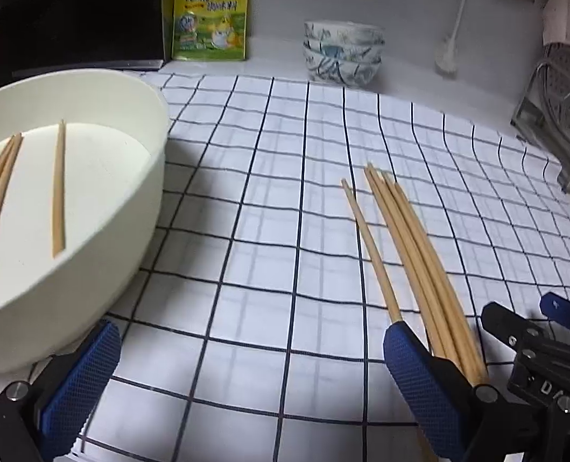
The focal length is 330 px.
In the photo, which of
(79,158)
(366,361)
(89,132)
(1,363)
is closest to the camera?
(1,363)

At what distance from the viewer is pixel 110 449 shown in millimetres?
117

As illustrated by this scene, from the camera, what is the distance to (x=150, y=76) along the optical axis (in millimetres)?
395

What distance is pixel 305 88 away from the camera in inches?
15.70

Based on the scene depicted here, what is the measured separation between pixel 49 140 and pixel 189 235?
18.4 cm

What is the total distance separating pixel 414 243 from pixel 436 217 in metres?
0.05

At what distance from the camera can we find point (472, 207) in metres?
0.30

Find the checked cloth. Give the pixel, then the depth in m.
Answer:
(280, 204), 0.263 m

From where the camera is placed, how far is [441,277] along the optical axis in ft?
0.75

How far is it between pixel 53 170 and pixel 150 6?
34.4cm

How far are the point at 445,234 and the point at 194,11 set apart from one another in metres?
0.50

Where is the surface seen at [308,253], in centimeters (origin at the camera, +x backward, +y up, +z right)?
(-23.1, -1.6, 1.6)

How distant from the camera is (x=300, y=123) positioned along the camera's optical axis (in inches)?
14.02

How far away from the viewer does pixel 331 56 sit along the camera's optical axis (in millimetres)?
390

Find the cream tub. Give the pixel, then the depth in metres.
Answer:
[49,279], 0.102 metres

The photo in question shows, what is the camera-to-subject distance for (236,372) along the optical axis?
0.542 ft

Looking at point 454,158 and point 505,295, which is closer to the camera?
point 505,295

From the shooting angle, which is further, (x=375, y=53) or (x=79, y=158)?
(x=375, y=53)

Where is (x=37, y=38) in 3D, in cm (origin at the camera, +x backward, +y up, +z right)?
(-40.7, 36.6, -45.1)
